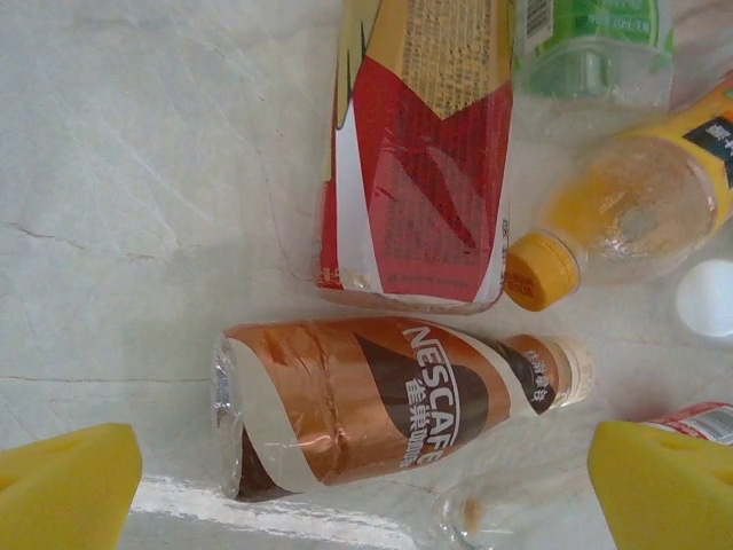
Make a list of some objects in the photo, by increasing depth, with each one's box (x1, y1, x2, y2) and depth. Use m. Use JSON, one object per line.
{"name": "brown Nescafe bottle", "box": [213, 317, 593, 502], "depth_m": 0.133}
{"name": "red white package", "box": [316, 0, 514, 313], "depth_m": 0.140}
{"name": "clear plastic bottle", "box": [514, 0, 675, 142], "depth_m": 0.177}
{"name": "orange juice bottle", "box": [505, 73, 733, 311], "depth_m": 0.191}
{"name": "white round cap", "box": [676, 259, 733, 338], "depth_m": 0.208}
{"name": "red white package", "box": [644, 402, 733, 446], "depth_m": 0.215}
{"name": "clear plastic bottle", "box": [418, 455, 592, 550], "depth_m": 0.224}

